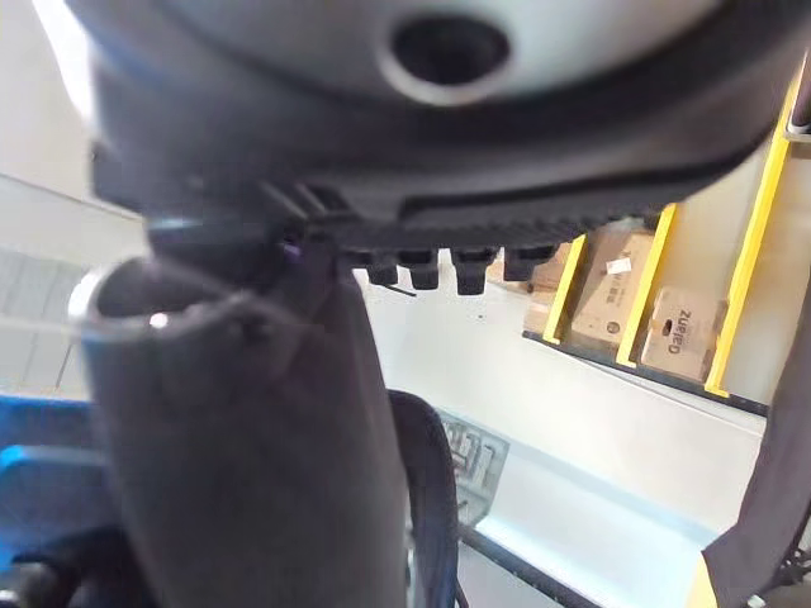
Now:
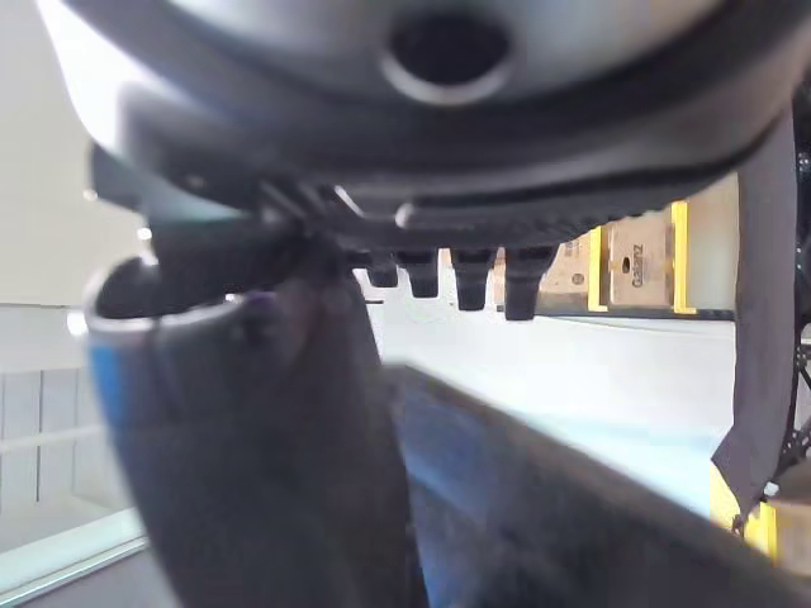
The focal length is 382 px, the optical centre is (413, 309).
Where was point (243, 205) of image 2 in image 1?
on the gripper
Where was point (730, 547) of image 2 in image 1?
out of view
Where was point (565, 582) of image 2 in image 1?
out of view
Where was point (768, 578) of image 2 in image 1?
out of view
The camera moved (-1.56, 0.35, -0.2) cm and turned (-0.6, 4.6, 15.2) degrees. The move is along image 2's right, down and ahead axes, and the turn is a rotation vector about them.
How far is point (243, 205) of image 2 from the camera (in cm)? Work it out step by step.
Match in image 1: it moves with the camera, so can't triangulate
Estimated depth ≈ 6.7 cm
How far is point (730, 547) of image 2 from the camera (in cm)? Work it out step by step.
Match in image 1: out of view, so can't triangulate
Estimated depth ≈ 6.0 cm
